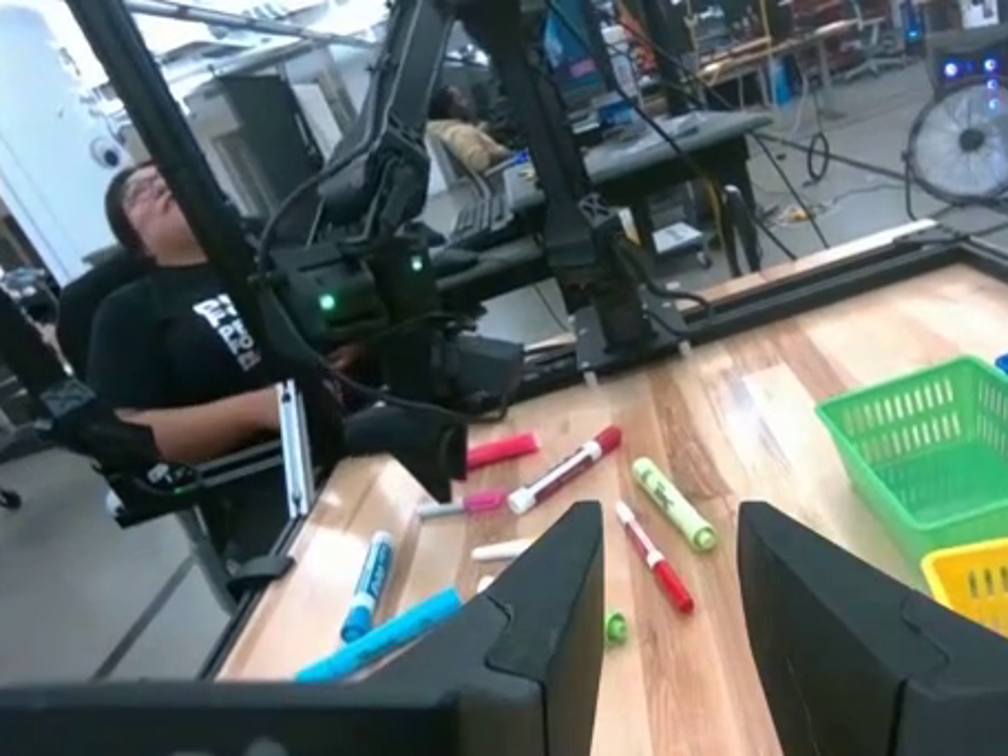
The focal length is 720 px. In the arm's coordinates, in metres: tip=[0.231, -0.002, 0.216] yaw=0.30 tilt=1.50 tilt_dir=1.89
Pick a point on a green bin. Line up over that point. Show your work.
Green bin: at (975, 465)
Going straight down, the gripper lands: below the image
Gap right in the image ≈ 0.182 m
Gap up in the image ≈ 0.310 m
Image right, in the arm's axes = (cos(yaw), sin(yaw)) = (cos(0.30), sin(0.30)) = (0.955, 0.296)
Image up, in the arm's axes = (-sin(yaw), cos(yaw)) = (-0.296, 0.955)
Move = gap right · image right + gap up · image up = 0.182 · (0.955, 0.296) + 0.310 · (-0.296, 0.955) = (0.082, 0.350) m
Goal = tip + move = (0.231, -0.002) + (0.082, 0.350) = (0.313, 0.348) m
Length of the move = √(0.082² + 0.350²) = 0.359 m
Lined up to begin with (within 0.02 m)? 0.359 ≥ 0.02, so no
